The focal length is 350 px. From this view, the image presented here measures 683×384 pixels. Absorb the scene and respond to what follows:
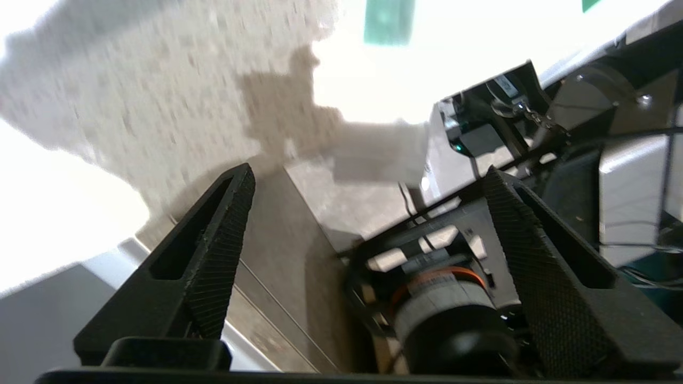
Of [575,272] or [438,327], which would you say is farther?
[438,327]

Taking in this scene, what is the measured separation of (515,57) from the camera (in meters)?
0.142

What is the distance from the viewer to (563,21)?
0.133 meters

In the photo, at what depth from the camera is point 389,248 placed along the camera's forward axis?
294 mm

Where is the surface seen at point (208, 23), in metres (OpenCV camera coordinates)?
(-0.048, -0.061, 0.125)

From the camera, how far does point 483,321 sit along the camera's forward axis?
0.836ft

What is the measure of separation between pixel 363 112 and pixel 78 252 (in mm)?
156

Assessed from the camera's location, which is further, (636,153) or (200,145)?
(636,153)

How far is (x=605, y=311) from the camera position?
70 mm

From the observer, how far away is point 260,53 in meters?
0.133

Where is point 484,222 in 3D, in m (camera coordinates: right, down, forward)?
(0.116, 0.023, 0.287)

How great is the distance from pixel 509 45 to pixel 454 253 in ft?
0.662

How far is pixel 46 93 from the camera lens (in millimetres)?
130

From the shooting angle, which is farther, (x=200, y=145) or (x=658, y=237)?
(x=658, y=237)

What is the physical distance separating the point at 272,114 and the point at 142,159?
60 mm

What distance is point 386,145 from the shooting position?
15.7 centimetres

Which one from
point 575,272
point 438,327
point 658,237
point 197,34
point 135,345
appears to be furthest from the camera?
point 658,237

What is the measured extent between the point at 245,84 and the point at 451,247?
0.227 m

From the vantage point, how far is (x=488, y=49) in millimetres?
139

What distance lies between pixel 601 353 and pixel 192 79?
14.8cm

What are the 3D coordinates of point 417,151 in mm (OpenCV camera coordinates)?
(33, -19, 159)

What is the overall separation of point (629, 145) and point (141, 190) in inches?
13.75

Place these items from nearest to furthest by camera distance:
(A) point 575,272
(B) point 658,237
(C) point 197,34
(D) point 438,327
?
(A) point 575,272, (C) point 197,34, (D) point 438,327, (B) point 658,237
